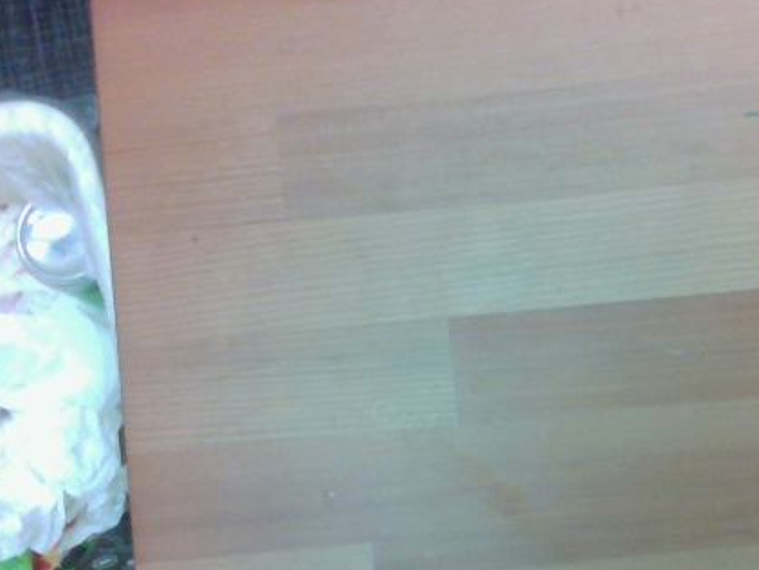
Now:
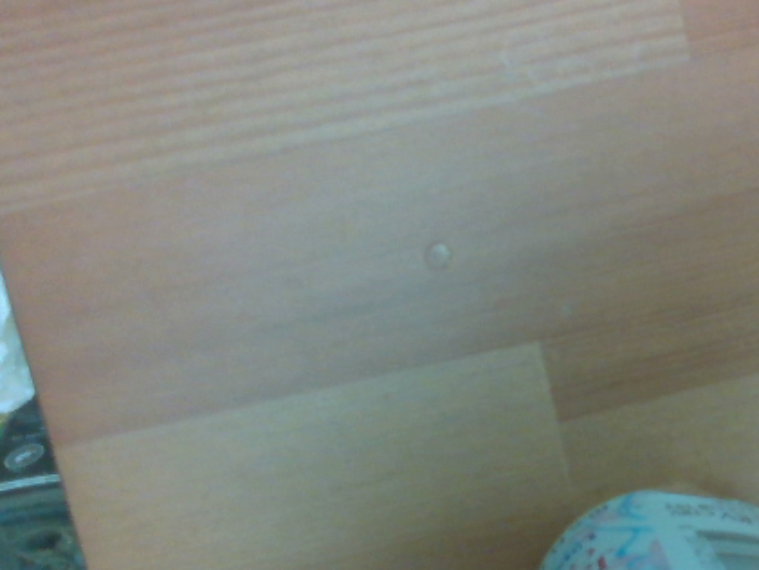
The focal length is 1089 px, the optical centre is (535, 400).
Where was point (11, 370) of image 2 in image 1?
[107, 509]
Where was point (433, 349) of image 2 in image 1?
[319, 540]
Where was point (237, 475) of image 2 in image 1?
out of view
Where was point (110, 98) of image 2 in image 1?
[192, 408]
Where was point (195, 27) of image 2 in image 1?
[235, 382]
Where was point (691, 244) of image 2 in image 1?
[447, 506]
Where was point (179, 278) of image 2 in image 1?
[207, 492]
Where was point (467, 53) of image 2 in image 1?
[355, 407]
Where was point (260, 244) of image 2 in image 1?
[247, 481]
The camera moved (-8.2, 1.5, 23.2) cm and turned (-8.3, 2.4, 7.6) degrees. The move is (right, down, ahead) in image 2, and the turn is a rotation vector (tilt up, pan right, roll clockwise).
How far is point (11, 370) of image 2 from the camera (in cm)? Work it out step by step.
In image 1: (107, 509)
Lens distortion: small
With the camera's turn undone = (107, 509) rotated by (8.3, -2.4, -7.6) degrees = (65, 411)
Disparity in x = 65 - 11 = 54 px
Pixels from centre = 65 - 535 = -470 px
Depth = (focal length * move right - pixels from centre * move ahead) / disparity = (1089 * (-8.2) - (-470) * 23.2) / 54 = (-8929.8 - (-10904)) / 54 = 1974.2 / 54 = 36.6 cm
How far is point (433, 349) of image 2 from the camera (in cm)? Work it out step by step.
In image 1: (319, 540)
Lens distortion: small
With the camera's turn undone = (319, 540) rotated by (8.3, -2.4, -7.6) degrees = (284, 413)
Disparity in x = 284 - 433 = -149 px
Pixels from centre = 284 - 535 = -251 px
Depth = (focal length * move right - pixels from centre * move ahead) / disparity = (1089 * (-8.2) - (-251) * 23.2) / (-149) = (-8929.8 - (-5823.2)) / (-149) = -3106.6 / (-149) = 20.8 cm
